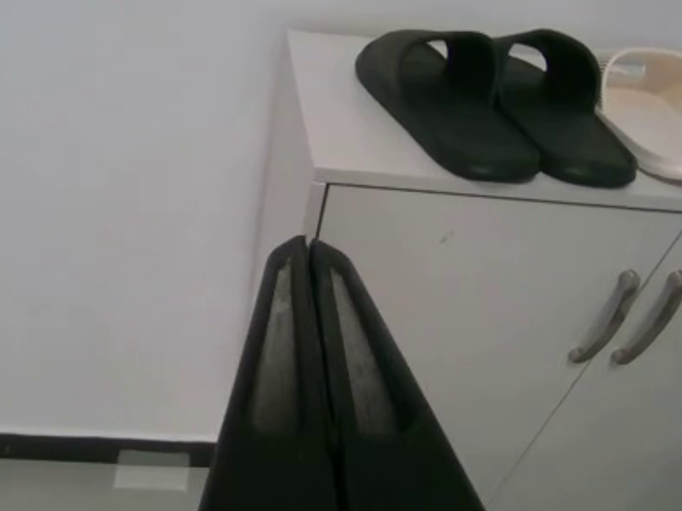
(1) In this picture, how far from the camera is the spot at pixel (x=637, y=410), in m?
Solution: 0.458 metres
(2) i need the depth for the spot at pixel (x=545, y=54)
In m, please.
Solution: 0.388 metres
(3) Camera-to-spot at pixel (x=646, y=262) range, in m?
Solution: 0.362 metres
(4) Is the spot at pixel (x=128, y=499) more than 0.39 metres from where the picture was taken? (Y/N)
Solution: Y
(5) Say how far the spot at pixel (x=637, y=410) is from the spot at pixel (x=89, y=435). In m, please.
Solution: 0.654 metres
(6) Let me check the distance from the spot at pixel (x=646, y=262) to the spot at pixel (x=128, y=499). In m, please.
Solution: 0.698 metres
